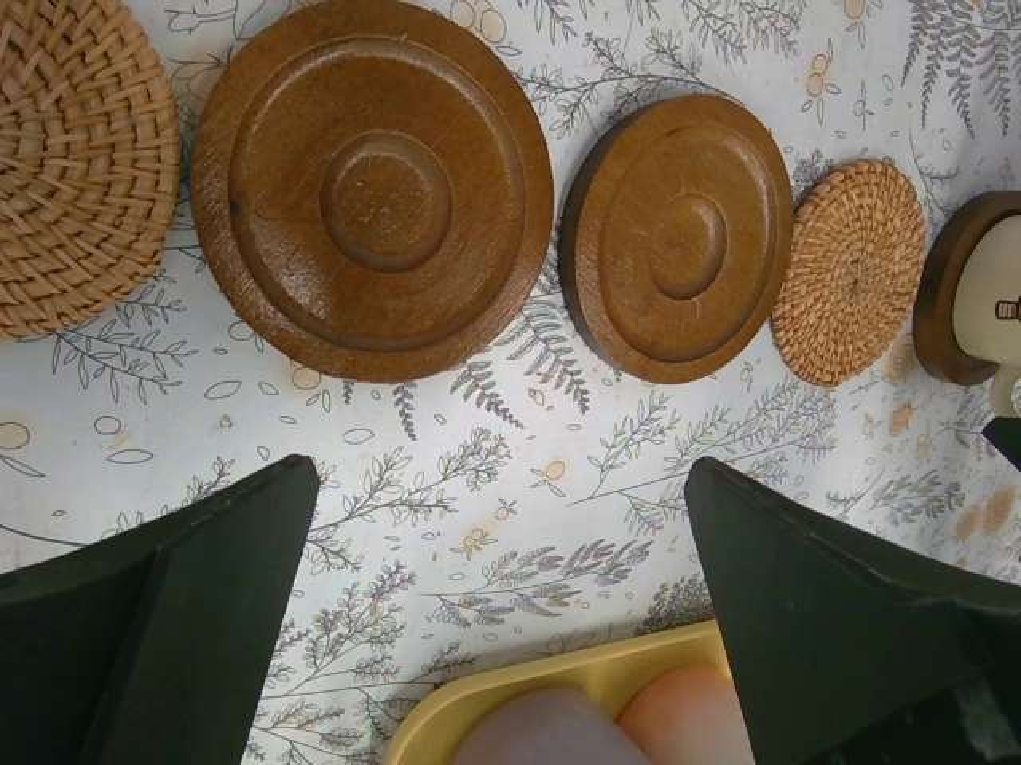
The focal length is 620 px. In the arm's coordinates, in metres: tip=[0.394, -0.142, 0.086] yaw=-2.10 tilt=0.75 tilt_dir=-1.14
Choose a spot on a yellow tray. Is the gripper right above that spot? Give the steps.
Yellow tray: pixel (611, 673)
Where the gripper would land: (398, 391)
Gap right in the image ≈ 0.097 m
Gap up in the image ≈ -0.152 m
Image right, in the arm's axes = (cos(yaw), sin(yaw)) = (cos(-2.10), sin(-2.10)) = (-0.505, -0.863)
Image up, in the arm's axes = (-sin(yaw), cos(yaw)) = (0.863, -0.505)
Move = gap right × image right + gap up × image up = 0.097 × (-0.505, -0.863) + (-0.152) × (0.863, -0.505) = (-0.180, -0.007) m
Target = tip + move = (0.394, -0.142) + (-0.180, -0.007) = (0.214, -0.149) m
Length of the move = √((-0.180)² + (-0.007)²) = 0.180 m
Lined up (within 0.02 m)? 0.180 ≥ 0.02, so no
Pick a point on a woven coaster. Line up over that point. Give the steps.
Woven coaster: pixel (849, 290)
Where the gripper would land: (398, 391)
Gap right in the image ≈ 0.221 m
Gap up in the image ≈ 0.025 m
Image right, in the arm's axes = (cos(yaw), sin(yaw)) = (cos(-2.10), sin(-2.10)) = (-0.505, -0.863)
Image up, in the arm's axes = (-sin(yaw), cos(yaw)) = (0.863, -0.505)
Move = gap right × image right + gap up × image up = 0.221 × (-0.505, -0.863) + 0.025 × (0.863, -0.505) = (-0.090, -0.203) m
Target = tip + move = (0.394, -0.142) + (-0.090, -0.203) = (0.304, -0.345) m
Length of the move = √((-0.090)² + (-0.203)²) = 0.222 m
Lined up before moving (within 0.02 m)? 0.222 ≥ 0.02, so no
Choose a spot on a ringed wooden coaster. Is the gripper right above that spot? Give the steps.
Ringed wooden coaster: pixel (937, 349)
Where the gripper would land: (398, 391)
Gap right in the image ≈ 0.296 m
Gap up in the image ≈ -0.010 m (measured parallel to the ground, though from here the point appears above the landing spot)
Image right, in the arm's axes = (cos(yaw), sin(yaw)) = (cos(-2.10), sin(-2.10)) = (-0.505, -0.863)
Image up, in the arm's axes = (-sin(yaw), cos(yaw)) = (0.863, -0.505)
Move = gap right × image right + gap up × image up = 0.296 × (-0.505, -0.863) + (-0.010) × (0.863, -0.505) = (-0.158, -0.250) m
Target = tip + move = (0.394, -0.142) + (-0.158, -0.250) = (0.236, -0.392) m
Length of the move = √((-0.158)² + (-0.250)²) = 0.296 m
Lined up (within 0.02 m)? 0.296 ≥ 0.02, so no
